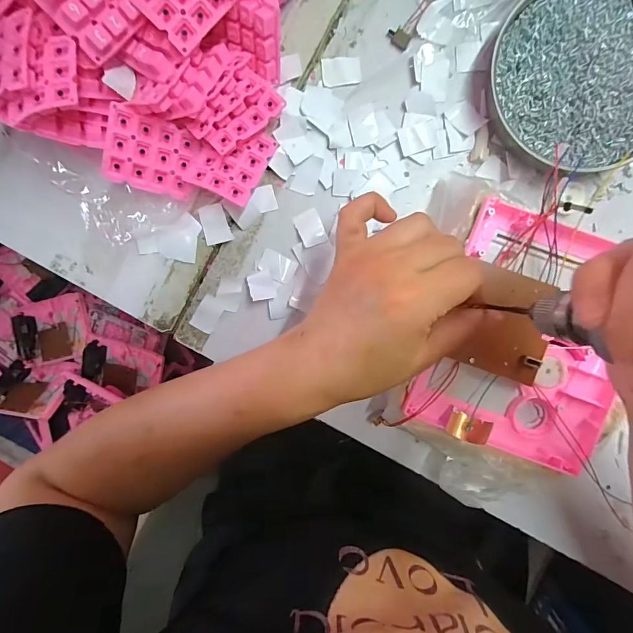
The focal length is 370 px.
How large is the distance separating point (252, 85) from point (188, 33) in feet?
0.155

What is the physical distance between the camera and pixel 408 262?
195 millimetres

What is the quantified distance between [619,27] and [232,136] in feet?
0.948

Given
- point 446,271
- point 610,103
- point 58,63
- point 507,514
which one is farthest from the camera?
point 507,514

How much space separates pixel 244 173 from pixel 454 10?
7.92 inches

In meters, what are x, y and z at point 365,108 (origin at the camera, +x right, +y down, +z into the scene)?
(0.038, -0.162, 0.290)

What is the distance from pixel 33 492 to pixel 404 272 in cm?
26.7

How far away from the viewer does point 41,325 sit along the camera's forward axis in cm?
79.3

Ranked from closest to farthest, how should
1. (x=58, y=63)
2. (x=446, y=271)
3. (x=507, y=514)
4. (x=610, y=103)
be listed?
(x=446, y=271) → (x=58, y=63) → (x=610, y=103) → (x=507, y=514)

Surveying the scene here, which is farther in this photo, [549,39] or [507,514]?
[507,514]

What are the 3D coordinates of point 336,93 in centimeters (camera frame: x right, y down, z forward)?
(1.6, -17.3, 28.8)

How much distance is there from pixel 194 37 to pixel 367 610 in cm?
35.6

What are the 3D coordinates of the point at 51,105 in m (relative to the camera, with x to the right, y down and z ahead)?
(-0.155, -0.123, 0.217)

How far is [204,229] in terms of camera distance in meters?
0.291

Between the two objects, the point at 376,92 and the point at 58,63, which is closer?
the point at 58,63

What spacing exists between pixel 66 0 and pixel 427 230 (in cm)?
24.3

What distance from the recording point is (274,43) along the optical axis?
24.9 centimetres

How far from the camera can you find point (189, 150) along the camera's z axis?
275 millimetres

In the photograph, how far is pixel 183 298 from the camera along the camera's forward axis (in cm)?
29.8

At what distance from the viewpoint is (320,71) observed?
289 millimetres

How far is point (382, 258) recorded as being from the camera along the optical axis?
0.200 metres

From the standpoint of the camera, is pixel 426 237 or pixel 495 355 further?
pixel 495 355

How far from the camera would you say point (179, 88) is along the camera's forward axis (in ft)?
0.796
